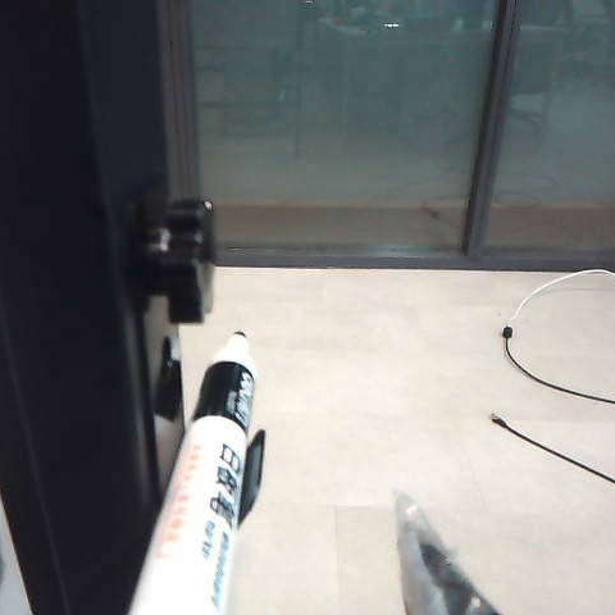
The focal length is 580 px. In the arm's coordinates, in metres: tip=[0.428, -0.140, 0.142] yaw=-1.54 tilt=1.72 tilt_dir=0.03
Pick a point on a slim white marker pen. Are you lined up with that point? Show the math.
Slim white marker pen: at (186, 569)
Going straight down, the gripper lands at: (199, 561)
Error right in the image ~ -0.001 m
Error up in the image ~ -0.001 m
Image right, in the arm's axes = (cos(yaw), sin(yaw)) = (cos(-1.54), sin(-1.54)) = (0.031, -1.000)
Image up, in the arm's axes = (-sin(yaw), cos(yaw)) = (1.000, 0.031)
Move = error right * image right + error up * image up = -0.001 * (0.031, -1.000) + (-0.001) * (1.000, 0.031) = (-0.001, 0.001) m
Target = tip + move = (0.428, -0.140) + (-0.001, 0.001) = (0.427, -0.139) m
Distance to move = sqrt((-0.001)**2 + 0.001**2) = 0.001 m
Lined up (within 0.02 m)? 0.001 < 0.02, so yes
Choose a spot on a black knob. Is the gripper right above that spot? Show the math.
Black knob: at (183, 246)
Going straight down, the gripper lands at: (199, 561)
Error right in the image ~ -0.002 m
Error up in the image ~ 0.020 m
Image right, in the arm's axes = (cos(yaw), sin(yaw)) = (cos(-1.54), sin(-1.54)) = (0.031, -1.000)
Image up, in the arm's axes = (-sin(yaw), cos(yaw)) = (1.000, 0.031)
Move = error right * image right + error up * image up = -0.002 * (0.031, -1.000) + 0.020 * (1.000, 0.031) = (0.020, 0.003) m
Target = tip + move = (0.428, -0.140) + (0.020, 0.003) = (0.448, -0.137) m
Distance to move = sqrt(0.020**2 + 0.003**2) = 0.02022 m
Lined up (within 0.02 m)? 0.02022 >= 0.02, so no
